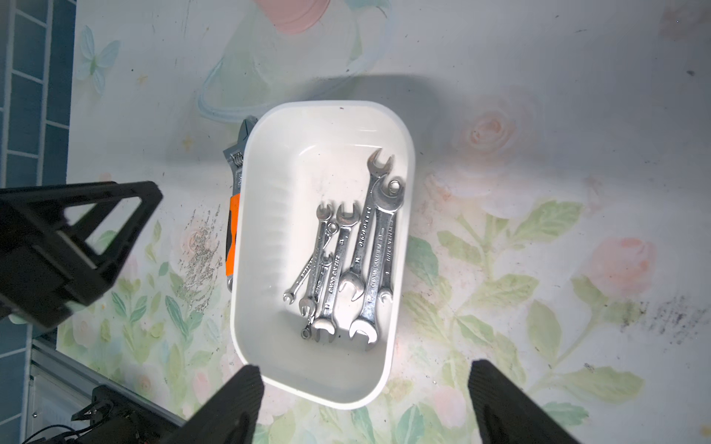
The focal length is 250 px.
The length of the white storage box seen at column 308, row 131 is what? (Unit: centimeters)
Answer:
25cm
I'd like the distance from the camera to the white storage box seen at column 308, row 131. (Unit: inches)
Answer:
11in
